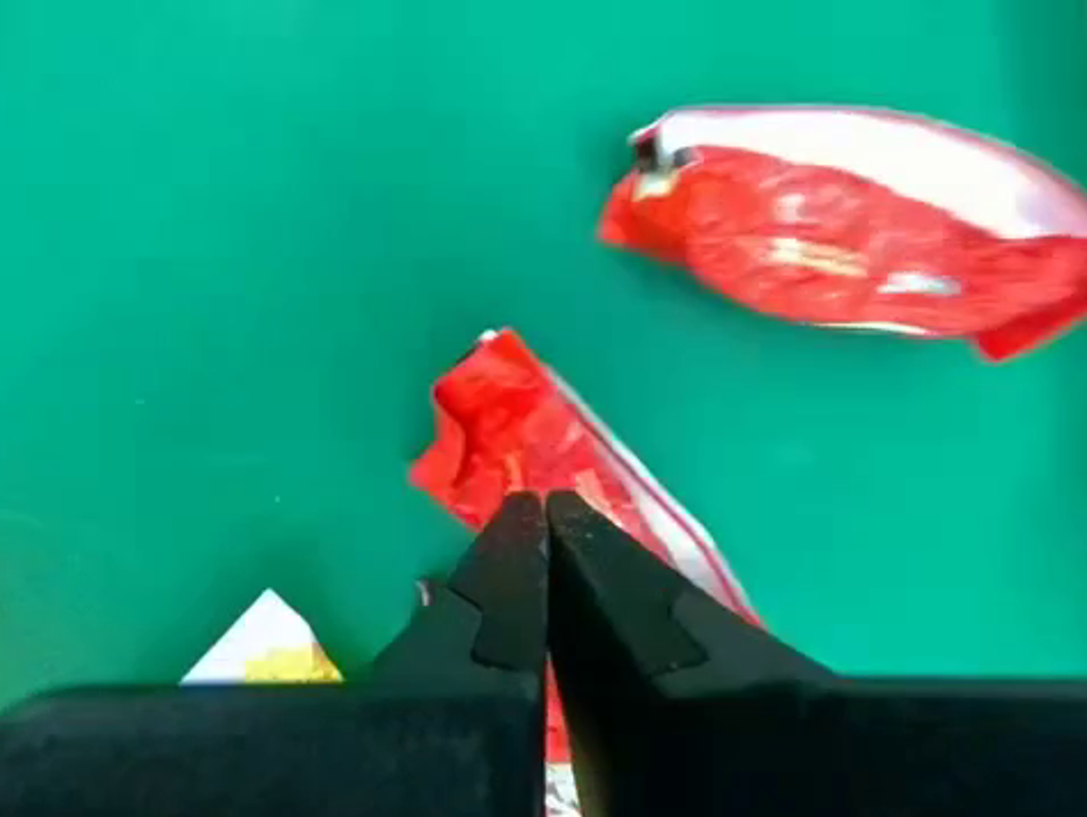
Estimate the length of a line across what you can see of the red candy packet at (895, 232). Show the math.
Actual size ≈ 3.7 cm
Opposite edges: (877, 327), (918, 117)
Apparent size = √((918 - 877)² + (327 - 117)²) = 214 px
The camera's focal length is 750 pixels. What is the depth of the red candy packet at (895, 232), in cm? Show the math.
Depth = focal length · actual size / apparent size = 750 · 3.7 / 214 = 13.0 cm
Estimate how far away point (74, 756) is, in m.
0.035
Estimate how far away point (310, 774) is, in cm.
3.5
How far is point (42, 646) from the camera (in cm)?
14.0
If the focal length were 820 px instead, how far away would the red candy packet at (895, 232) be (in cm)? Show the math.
Depth = focal length · actual size / apparent size = 820 · 3.7 / 214 = 14.2 cm
